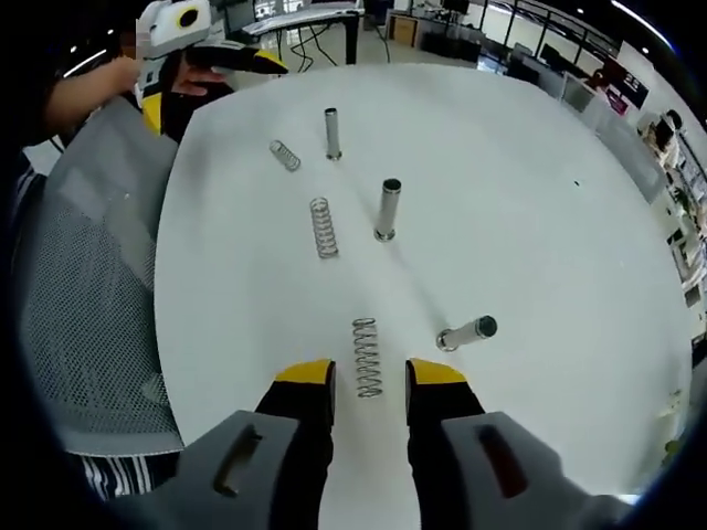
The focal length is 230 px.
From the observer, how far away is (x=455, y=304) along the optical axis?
161 millimetres

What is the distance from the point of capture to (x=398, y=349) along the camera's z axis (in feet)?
0.479

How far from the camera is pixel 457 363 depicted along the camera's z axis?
0.141 metres

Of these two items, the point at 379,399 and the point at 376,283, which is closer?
the point at 379,399

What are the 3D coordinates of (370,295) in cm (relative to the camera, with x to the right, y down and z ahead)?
(0.6, 2.4, 16.3)

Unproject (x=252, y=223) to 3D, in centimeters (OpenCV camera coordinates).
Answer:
(-9.8, -3.3, 19.0)

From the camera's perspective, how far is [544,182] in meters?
0.237

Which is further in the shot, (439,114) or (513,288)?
(439,114)

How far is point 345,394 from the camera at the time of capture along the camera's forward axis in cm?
13.2

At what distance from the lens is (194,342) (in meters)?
0.140

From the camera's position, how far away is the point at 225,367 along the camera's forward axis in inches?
5.30

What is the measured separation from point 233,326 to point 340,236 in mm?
109

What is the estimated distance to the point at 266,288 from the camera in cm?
16.3

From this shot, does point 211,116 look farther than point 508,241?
Yes

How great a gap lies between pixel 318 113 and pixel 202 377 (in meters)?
0.339

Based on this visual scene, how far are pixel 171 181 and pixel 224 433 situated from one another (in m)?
0.324

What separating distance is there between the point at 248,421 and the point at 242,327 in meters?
0.107
